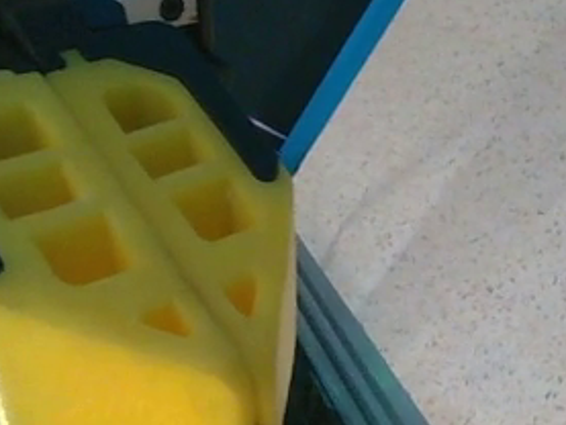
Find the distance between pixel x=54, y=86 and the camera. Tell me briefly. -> Roughly 12.7 centimetres.
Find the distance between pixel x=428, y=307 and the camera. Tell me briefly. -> Roughly 52.7 centimetres.
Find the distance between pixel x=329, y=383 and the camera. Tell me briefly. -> Roughly 58.6 centimetres.
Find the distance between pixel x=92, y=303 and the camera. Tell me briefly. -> Roughly 10.4 centimetres.
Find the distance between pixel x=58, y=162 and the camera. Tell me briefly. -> Roughly 11.7 centimetres.
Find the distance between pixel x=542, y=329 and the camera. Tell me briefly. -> Roughly 43.5 centimetres.
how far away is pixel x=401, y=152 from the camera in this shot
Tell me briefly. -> Looks like 63.0 centimetres.
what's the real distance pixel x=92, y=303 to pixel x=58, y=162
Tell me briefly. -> My estimate is 2.4 centimetres.
